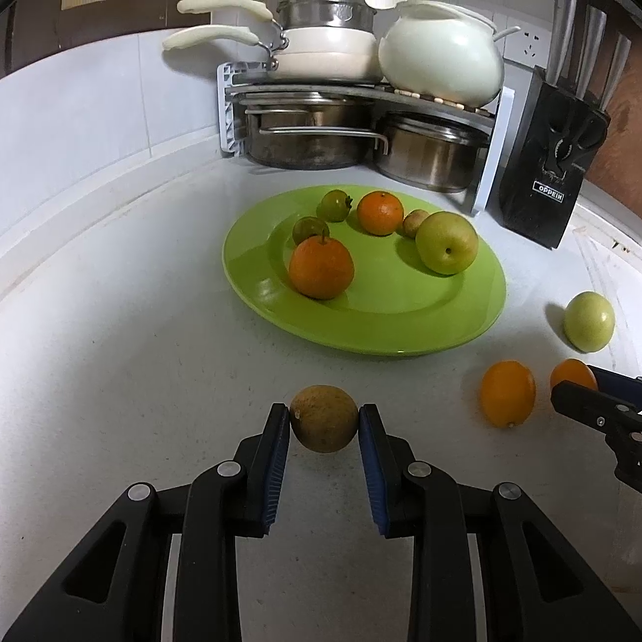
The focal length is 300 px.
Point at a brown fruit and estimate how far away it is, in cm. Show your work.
Location: (324, 418)
Edge pixels: (323, 385), (323, 453)
Size in the image = 453 − 385 = 68 px
Actual size ≈ 2.7 cm
Depth = focal length × actual size / size in the image = 300 × 2.7 / 68 = 11.9 cm
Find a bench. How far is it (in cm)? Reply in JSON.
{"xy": [79, 395], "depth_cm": 14.2}
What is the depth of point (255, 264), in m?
0.202
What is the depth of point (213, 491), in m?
0.065
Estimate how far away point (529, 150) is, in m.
0.241
